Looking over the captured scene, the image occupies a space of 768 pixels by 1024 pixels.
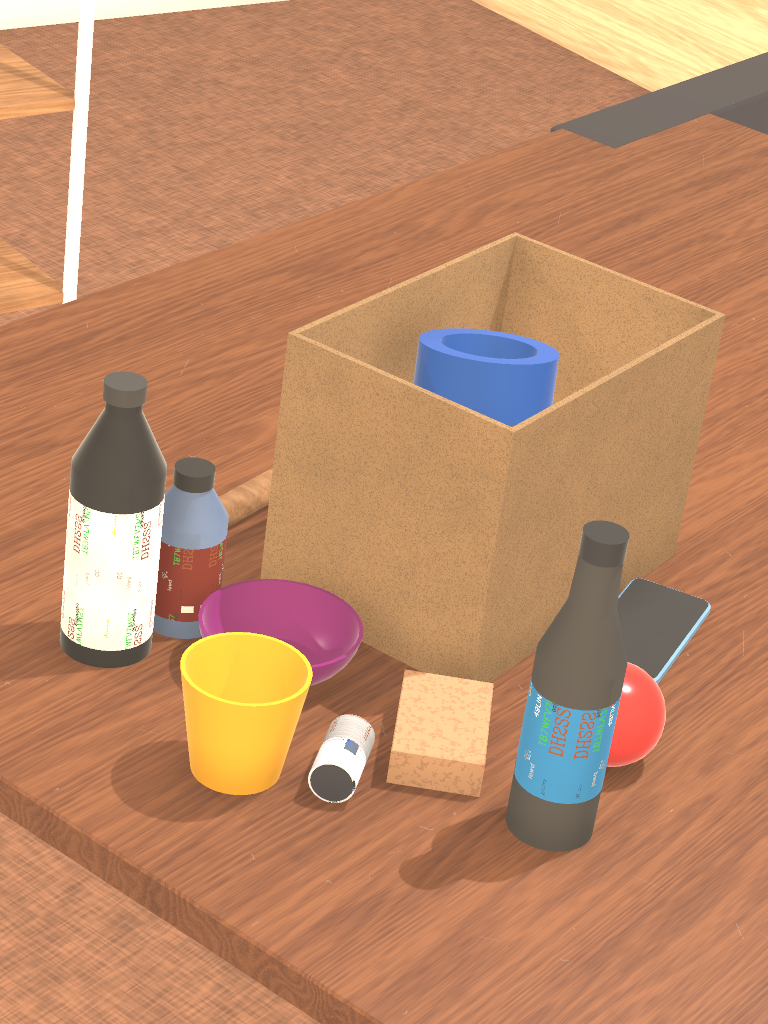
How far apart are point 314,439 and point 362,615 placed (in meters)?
0.139

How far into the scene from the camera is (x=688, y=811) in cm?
162.9

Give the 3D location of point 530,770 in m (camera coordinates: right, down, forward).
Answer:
(0.097, 0.171, 1.550)

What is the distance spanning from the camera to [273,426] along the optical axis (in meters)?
2.052

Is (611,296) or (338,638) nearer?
(338,638)

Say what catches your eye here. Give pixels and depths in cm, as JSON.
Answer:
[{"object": "cup", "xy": [236, 730], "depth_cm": 154.4}]

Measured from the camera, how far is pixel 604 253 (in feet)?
8.159

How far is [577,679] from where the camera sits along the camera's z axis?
59.16 inches

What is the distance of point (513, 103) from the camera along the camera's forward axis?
17.803 feet

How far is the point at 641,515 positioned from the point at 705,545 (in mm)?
131

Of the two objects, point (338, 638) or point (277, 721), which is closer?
point (277, 721)

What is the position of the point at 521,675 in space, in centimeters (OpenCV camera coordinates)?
(10.3, 12.2, 175.3)

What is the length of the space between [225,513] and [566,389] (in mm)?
364

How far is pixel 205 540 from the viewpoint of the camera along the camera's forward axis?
170.2cm

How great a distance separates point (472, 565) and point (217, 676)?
204mm

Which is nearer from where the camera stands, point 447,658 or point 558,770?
point 558,770

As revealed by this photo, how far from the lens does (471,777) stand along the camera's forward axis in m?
1.604

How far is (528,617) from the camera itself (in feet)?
5.744
